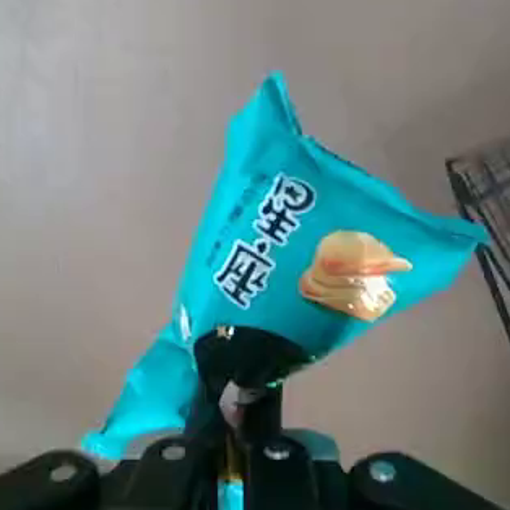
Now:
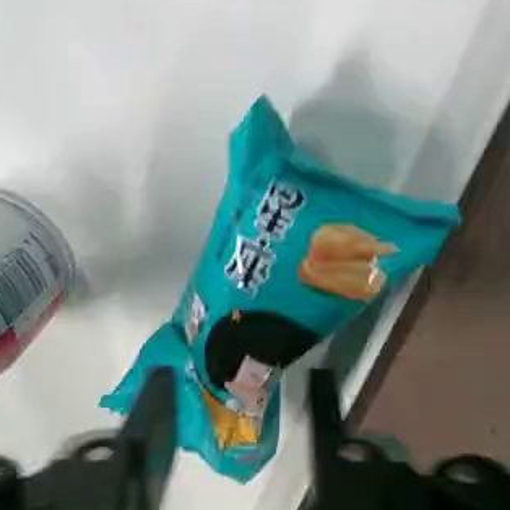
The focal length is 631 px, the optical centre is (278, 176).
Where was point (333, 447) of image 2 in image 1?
on the gripper
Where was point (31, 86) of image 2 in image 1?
[47, 50]
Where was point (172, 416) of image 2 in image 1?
on the gripper
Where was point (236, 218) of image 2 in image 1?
moved
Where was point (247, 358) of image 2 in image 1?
moved
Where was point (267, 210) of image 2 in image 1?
moved
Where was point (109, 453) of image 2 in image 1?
on the gripper
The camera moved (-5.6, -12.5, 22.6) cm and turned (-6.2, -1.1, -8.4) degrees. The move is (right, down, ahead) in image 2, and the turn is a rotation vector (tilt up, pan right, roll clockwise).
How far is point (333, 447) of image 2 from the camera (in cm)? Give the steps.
In image 1: it moves with the camera, so can't triangulate
Depth by eye ≈ 11.1 cm
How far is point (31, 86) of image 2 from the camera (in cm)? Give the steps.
In image 1: (47, 50)
Lens distortion: small
With the camera's turn undone = (47, 50) rotated by (6.2, 1.1, 8.4) degrees = (80, -54)
Disparity in y = -54 − 86 = -140 px
Pixels from centre = -54 − 176 = -230 px
Depth = (focal length × move down − pixels from centre × move ahead) ÷ disparity = (631 × (-12.5) − (-230) × 22.6) ÷ (-140) = (-7887.5 − (-5198)) ÷ (-140) = -2689.5 ÷ (-140) = 19.2 cm
